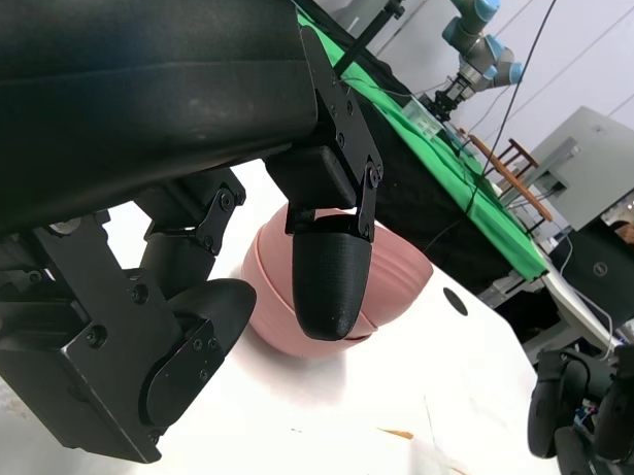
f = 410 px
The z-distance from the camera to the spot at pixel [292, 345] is 278 millimeters.
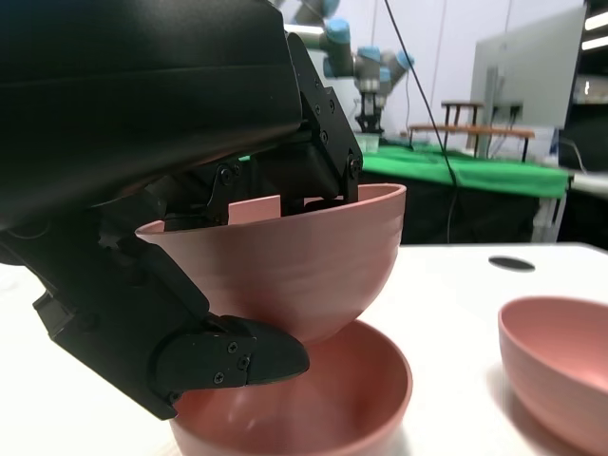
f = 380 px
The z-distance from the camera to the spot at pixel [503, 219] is 939 millimeters.
